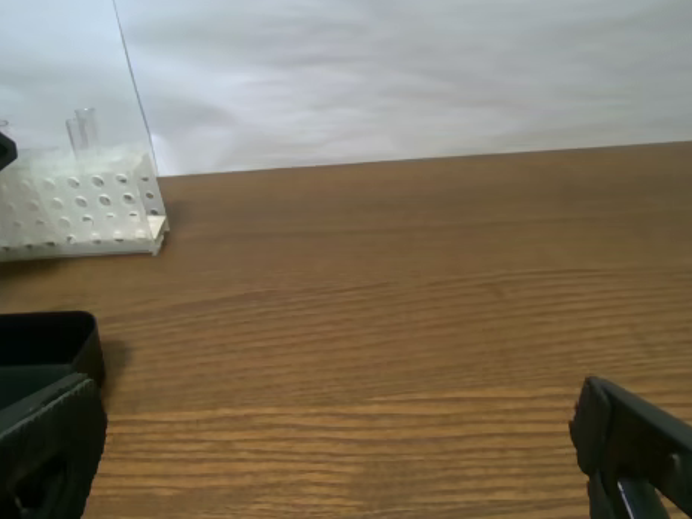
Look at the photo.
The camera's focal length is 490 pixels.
What is the projected distance from the fingertips to the translucent white perforated plastic rack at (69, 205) along the approach direction in cm?
33.8 centimetres

which way to nudge the arm for the translucent white perforated plastic rack, left or right
Left

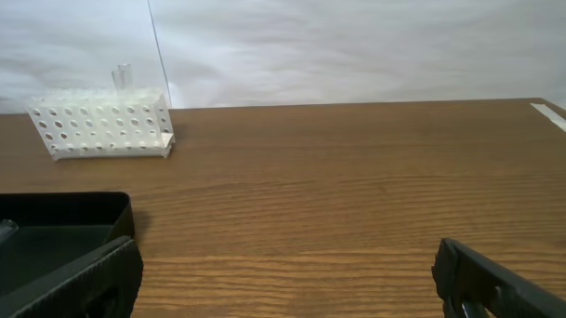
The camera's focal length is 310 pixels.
What is the projected distance from the fingertips to the translucent white perforated plastic rack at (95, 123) along the approach direction in cm?
33.5 centimetres

which way to nudge the arm for the translucent white perforated plastic rack, left or right
Left

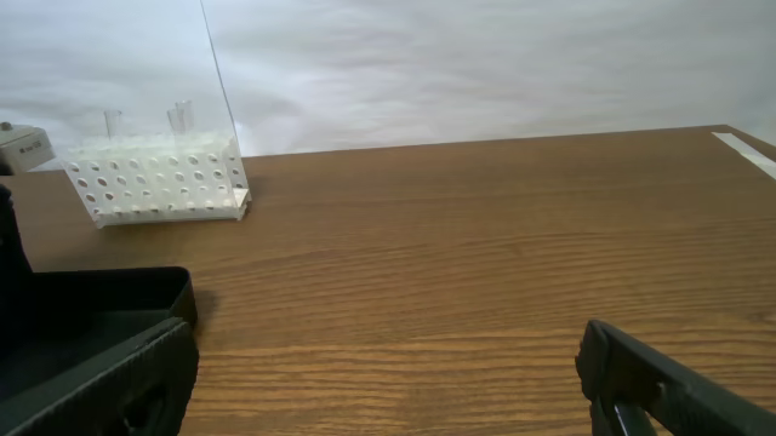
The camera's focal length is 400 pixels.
What is the projected distance from the fingertips to the translucent white perforated plastic rack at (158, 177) along the approach direction in cm?
33.7 centimetres

which way to nudge the arm for the translucent white perforated plastic rack, left or right
Left

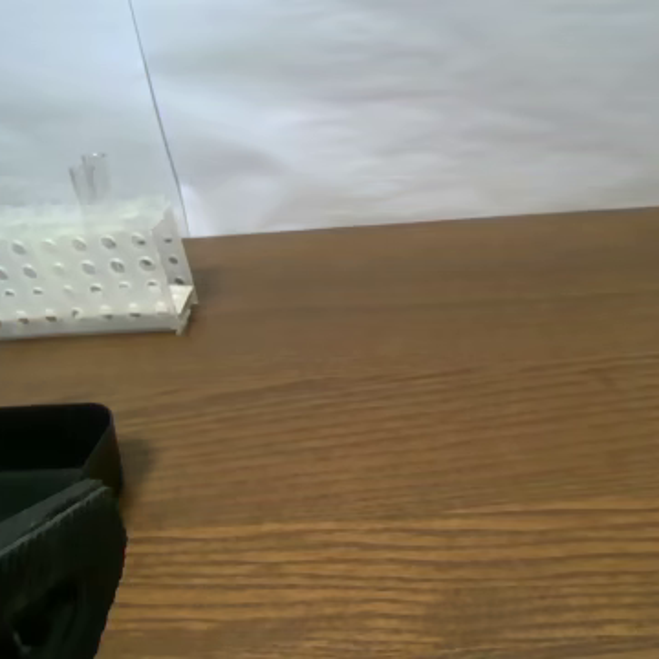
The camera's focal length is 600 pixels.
What is the projected distance from the fingertips to the translucent white perforated plastic rack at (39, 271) along the approach direction in cm?
33.5 centimetres

which way to nudge the arm for the translucent white perforated plastic rack, left or right
Left

